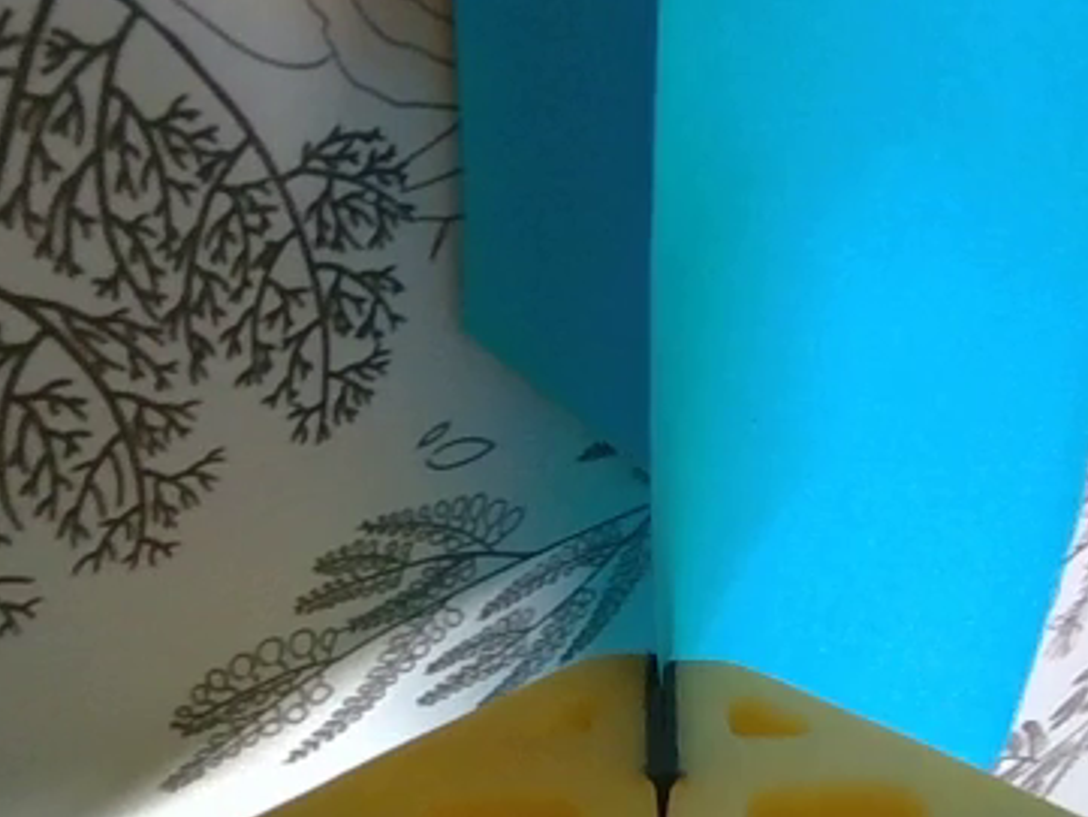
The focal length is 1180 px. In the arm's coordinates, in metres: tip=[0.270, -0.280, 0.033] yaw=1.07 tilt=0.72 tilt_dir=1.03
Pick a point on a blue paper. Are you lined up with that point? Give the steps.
Blue paper: pixel (929, 107)
Going straight down, the gripper lands at: (520, 596)
Gap right in the picture ≈ 0.050 m
Gap up in the picture ≈ 0.036 m
Picture right, in the arm's axes = (cos(yaw), sin(yaw)) = (cos(1.07), sin(1.07)) = (0.480, 0.877)
Picture up, in the arm's axes = (-sin(yaw), cos(yaw)) = (-0.877, 0.480)
Move = gap right × picture right + gap up × picture up = 0.050 × (0.480, 0.877) + 0.036 × (-0.877, 0.480) = (-0.008, 0.061) m
New position = tip + move = (0.270, -0.280) + (-0.008, 0.061) = (0.262, -0.219) m
Distance to move = √((-0.008)² + 0.061²) = 0.062 m
Lined up (within 0.02 m)? 0.062 ≥ 0.02, so no
